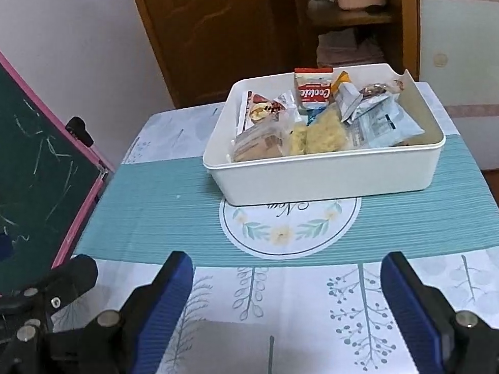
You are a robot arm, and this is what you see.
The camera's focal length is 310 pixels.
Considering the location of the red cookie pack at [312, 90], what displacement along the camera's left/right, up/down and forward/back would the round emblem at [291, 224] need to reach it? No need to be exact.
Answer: Right by 4 cm; up by 22 cm; forward by 14 cm.
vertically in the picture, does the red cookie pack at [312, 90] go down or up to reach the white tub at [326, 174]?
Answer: Down.
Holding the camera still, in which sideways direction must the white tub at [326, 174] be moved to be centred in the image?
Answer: Left.
